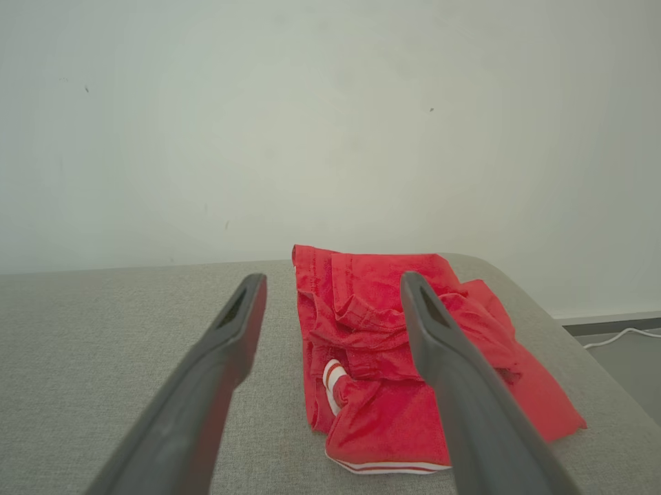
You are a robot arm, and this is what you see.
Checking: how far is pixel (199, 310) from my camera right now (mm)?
372 mm
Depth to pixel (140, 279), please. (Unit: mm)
442 mm
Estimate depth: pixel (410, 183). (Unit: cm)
62.4 cm
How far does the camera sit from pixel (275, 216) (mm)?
633 mm
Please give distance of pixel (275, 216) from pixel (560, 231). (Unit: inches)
23.6 in
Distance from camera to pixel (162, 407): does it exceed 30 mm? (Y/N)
Y
